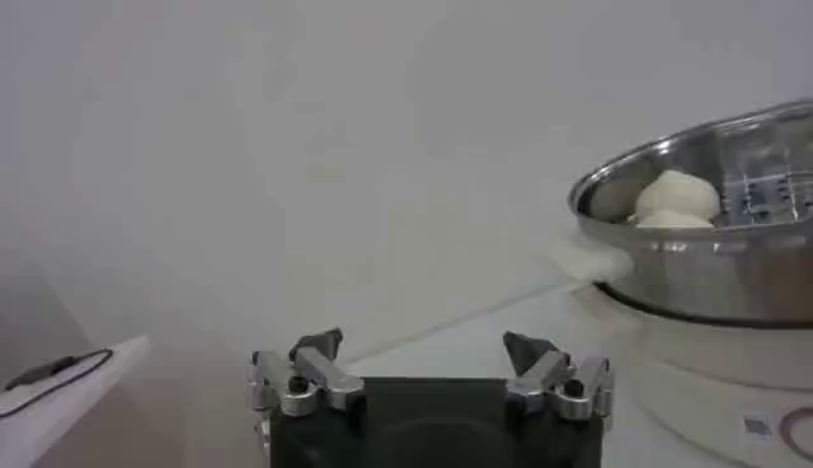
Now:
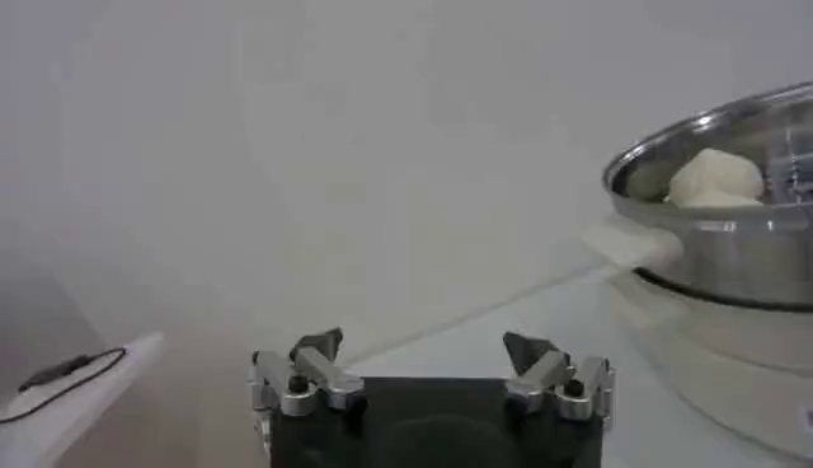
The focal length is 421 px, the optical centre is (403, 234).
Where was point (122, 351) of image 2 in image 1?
[108, 353]
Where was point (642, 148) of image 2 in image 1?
[606, 169]
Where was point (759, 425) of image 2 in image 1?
[705, 432]
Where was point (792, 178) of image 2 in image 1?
[746, 200]
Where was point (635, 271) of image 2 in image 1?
[597, 285]
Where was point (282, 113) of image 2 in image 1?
[271, 125]
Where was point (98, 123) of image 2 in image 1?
[91, 131]
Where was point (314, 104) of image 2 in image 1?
[302, 117]
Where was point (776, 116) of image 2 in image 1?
[729, 142]
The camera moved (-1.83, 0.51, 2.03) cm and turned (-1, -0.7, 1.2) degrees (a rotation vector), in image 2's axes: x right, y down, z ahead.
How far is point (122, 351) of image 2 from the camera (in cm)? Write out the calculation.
Match in image 1: (108, 353)
Lens distortion: small
With the camera's turn undone = (108, 353) rotated by (1, 0.7, -1.2) degrees = (119, 350)
Shift in x = 119 − 122 = -3 px, too small to triangulate
Depth ≈ 57.5 cm
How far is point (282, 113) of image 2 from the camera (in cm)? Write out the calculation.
Match in image 1: (271, 125)
Lens distortion: small
With the camera's turn undone = (271, 125) rotated by (1, 0.7, -1.2) degrees = (274, 120)
Shift in x = 274 − 282 = -8 px, too small to triangulate
Depth ≈ 59.3 cm
